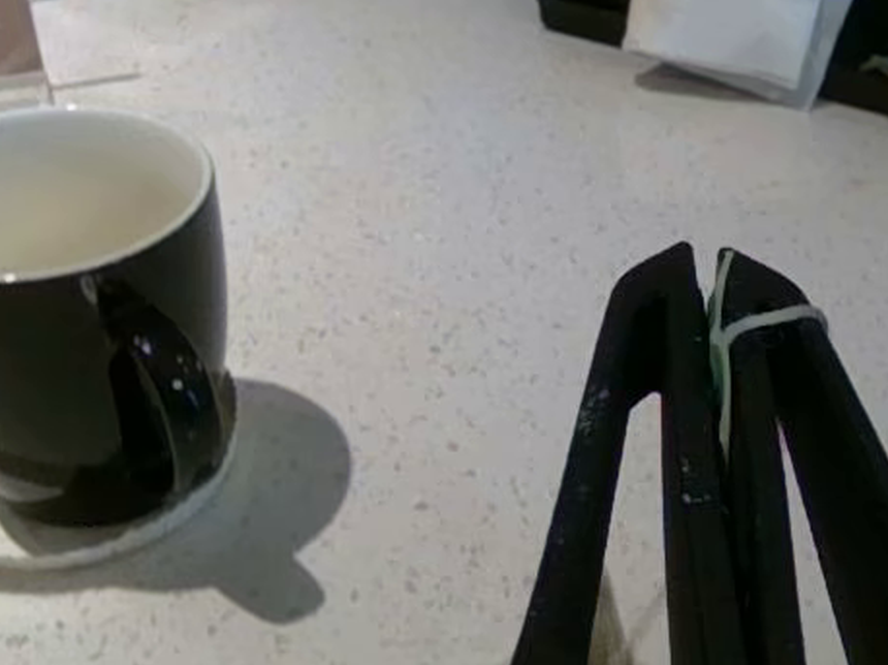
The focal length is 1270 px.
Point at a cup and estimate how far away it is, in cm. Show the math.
Pixel: (30, 223)
Edges: (21, 111), (65, 523)
Apparent span = √((65 - 21)² + (523 - 111)²) = 414 px
Real span ≈ 11.7 cm
Depth = focal length × real span / apparent span = 1270 × 11.7 / 414 = 35.9 cm
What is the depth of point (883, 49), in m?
0.626
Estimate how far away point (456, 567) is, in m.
0.359
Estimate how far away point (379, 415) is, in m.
0.409
